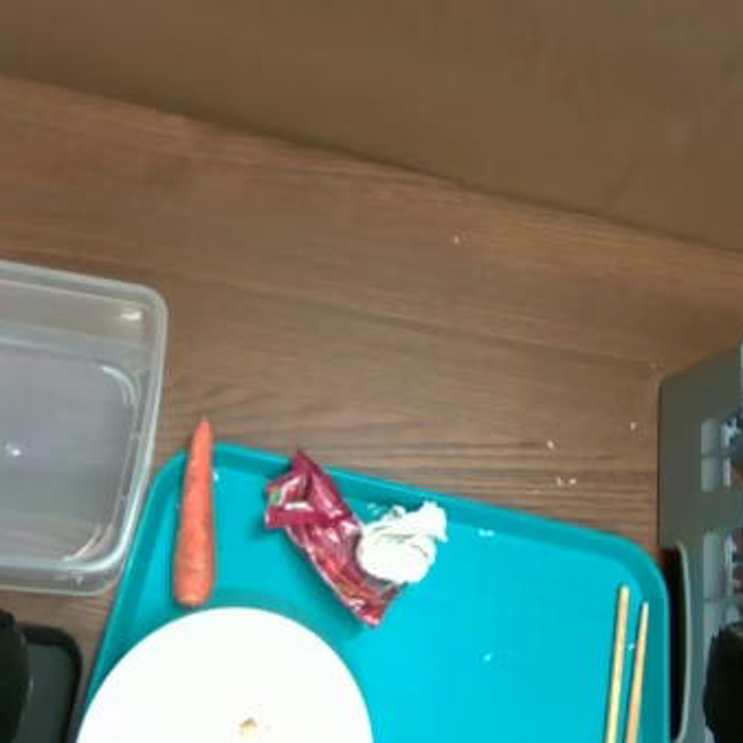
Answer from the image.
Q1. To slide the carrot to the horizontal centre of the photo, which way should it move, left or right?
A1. right

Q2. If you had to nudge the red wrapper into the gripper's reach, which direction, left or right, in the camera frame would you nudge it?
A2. right

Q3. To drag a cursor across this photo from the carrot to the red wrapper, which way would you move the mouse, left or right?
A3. right

